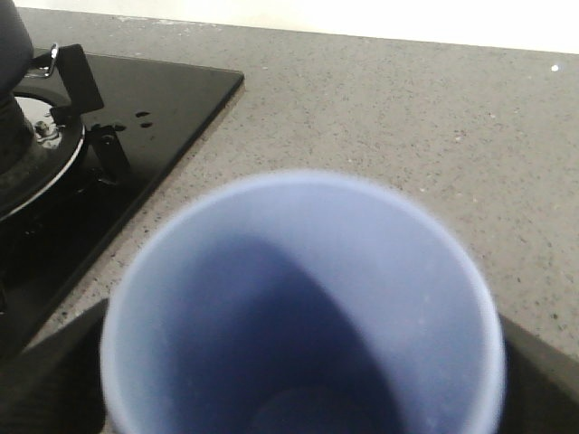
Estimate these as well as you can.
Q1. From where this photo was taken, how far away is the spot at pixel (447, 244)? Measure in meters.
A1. Around 0.10 m.

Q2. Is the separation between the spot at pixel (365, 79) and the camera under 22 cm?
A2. No.

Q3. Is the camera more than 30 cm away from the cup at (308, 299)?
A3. No.

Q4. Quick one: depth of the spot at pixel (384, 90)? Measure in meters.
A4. I'd estimate 0.37 m.

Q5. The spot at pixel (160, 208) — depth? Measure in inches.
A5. It's roughly 11 in from the lens.

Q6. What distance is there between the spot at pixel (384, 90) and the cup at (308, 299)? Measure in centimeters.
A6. approx 27 cm

